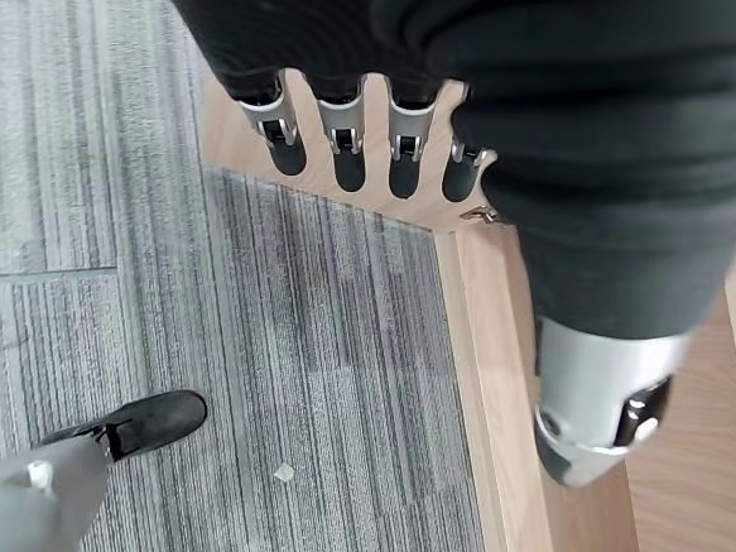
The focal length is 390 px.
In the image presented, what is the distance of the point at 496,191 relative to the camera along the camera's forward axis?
0.209 ft

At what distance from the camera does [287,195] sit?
0.61 m

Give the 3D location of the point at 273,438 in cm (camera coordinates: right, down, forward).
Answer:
(-13.5, 23.4, 56.5)

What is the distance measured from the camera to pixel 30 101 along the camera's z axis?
1.619 ft

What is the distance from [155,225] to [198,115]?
16.9 centimetres

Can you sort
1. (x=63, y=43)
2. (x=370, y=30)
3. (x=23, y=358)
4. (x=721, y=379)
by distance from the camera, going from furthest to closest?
(x=721, y=379)
(x=63, y=43)
(x=23, y=358)
(x=370, y=30)

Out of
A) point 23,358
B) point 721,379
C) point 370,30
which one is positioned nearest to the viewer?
point 370,30

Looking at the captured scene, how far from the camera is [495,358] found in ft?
2.23

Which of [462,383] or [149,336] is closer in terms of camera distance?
[149,336]

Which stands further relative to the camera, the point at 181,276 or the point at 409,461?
the point at 409,461

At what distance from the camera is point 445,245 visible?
69.9 centimetres

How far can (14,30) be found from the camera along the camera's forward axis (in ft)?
1.62

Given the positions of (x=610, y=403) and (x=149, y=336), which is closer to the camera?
(x=610, y=403)

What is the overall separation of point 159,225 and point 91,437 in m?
0.27

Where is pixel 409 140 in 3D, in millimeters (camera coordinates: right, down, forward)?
(16, -52, 154)

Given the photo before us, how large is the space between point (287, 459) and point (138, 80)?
561 mm

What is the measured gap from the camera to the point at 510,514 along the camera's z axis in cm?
65.3

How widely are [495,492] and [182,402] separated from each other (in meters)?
0.51

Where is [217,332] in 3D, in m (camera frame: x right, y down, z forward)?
(-0.207, 0.079, 0.551)

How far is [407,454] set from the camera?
0.65m

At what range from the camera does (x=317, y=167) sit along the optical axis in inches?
20.13

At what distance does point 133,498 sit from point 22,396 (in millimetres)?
176
